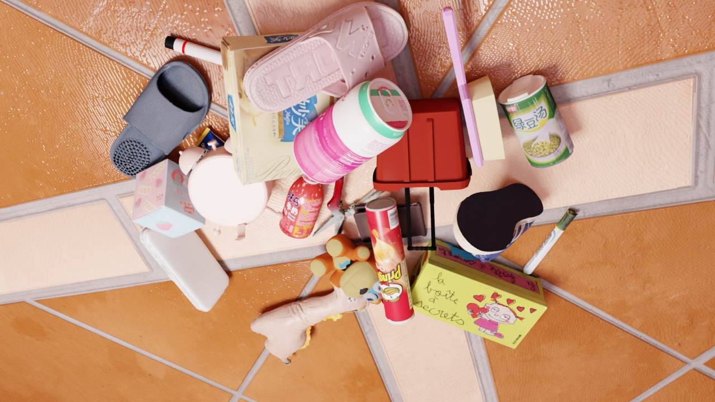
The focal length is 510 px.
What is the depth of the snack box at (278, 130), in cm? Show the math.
Opposite edges: (277, 33), (276, 179)
Actual size across the view ≈ 21.2 cm
Size in the image = √((277 − 276)² + (179 − 33)²) = 146 px
Depth = focal length × actual size / size in the image = 510 × 21.2 / 146 = 74.1 cm
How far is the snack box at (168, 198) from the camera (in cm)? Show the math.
Opposite edges: (148, 168), (177, 237)
Actual size across the view ≈ 12.9 cm
Size in the image = √((177 − 148)² + (237 − 168)²) = 75 px
Depth = focal length × actual size / size in the image = 510 × 12.9 / 75 = 87.7 cm
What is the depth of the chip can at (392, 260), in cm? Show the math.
Opposite edges: (379, 197), (402, 323)
Actual size across the view ≈ 21.3 cm
Size in the image = √((402 − 379)² + (323 − 197)²) = 128 px
Depth = focal length × actual size / size in the image = 510 × 21.3 / 128 = 84.9 cm
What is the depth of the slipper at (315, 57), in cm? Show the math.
Opposite edges: (254, 106), (401, 15)
Actual size across the view ≈ 22.8 cm
Size in the image = √((401 − 254)² + (106 − 15)²) = 173 px
Depth = focal length × actual size / size in the image = 510 × 22.8 / 173 = 67.2 cm
